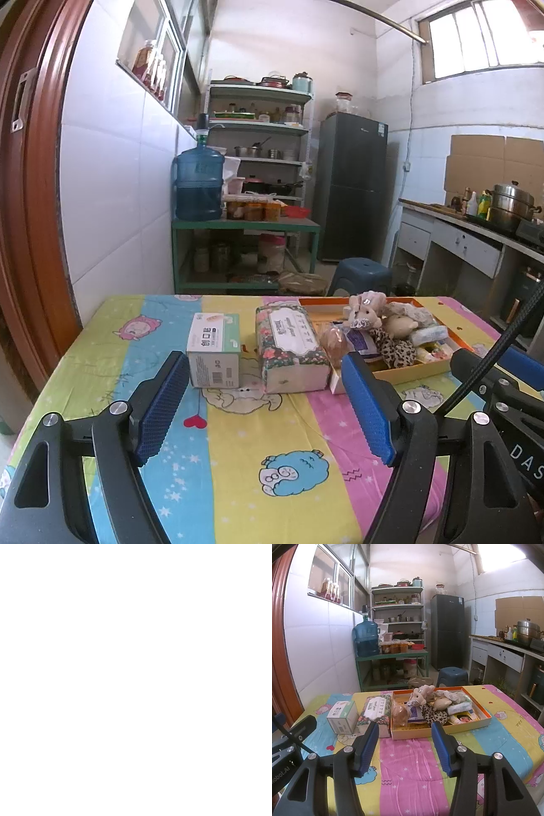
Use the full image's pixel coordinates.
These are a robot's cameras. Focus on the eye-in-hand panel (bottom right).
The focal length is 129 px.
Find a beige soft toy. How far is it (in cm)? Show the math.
Location: (442, 703)
Edges: (432, 704), (452, 703)
Span in pixels = √((452 − 432)² + (704 − 703)²) = 20 px
Actual span ≈ 5.8 cm
Depth = focal length × actual span ÷ span in pixels = 129 × 5.8 ÷ 20 = 37.4 cm
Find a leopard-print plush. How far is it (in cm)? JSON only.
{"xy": [435, 714], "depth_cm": 34.5}
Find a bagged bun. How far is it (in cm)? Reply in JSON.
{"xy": [399, 713], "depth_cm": 35.5}
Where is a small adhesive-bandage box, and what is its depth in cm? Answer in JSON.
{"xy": [343, 717], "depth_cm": 31.2}
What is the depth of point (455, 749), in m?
0.08
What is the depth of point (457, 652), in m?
2.29
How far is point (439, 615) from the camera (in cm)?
194.4
